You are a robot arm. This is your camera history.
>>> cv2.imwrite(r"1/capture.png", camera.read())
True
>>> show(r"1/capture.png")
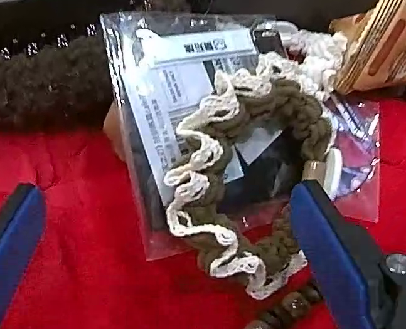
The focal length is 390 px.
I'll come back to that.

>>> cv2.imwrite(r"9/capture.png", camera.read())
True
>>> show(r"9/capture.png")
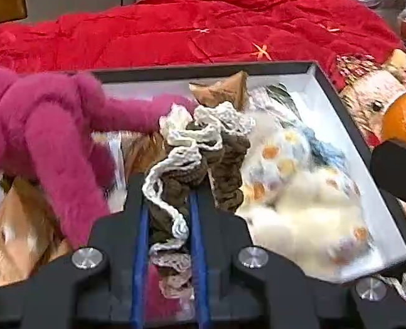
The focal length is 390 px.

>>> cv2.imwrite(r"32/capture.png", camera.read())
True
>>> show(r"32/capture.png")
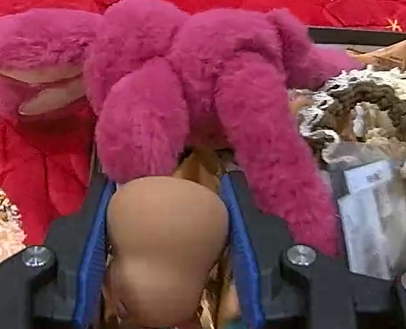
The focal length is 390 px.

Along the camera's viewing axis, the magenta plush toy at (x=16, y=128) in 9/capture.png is 17.8 cm out.
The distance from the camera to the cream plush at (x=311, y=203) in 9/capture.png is 22.7 cm.
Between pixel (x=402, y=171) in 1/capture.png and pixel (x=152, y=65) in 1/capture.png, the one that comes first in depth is pixel (x=152, y=65) in 1/capture.png.
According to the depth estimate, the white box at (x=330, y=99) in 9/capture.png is 34.0 cm from the camera.
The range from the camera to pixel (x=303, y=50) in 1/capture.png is 17.6 cm.
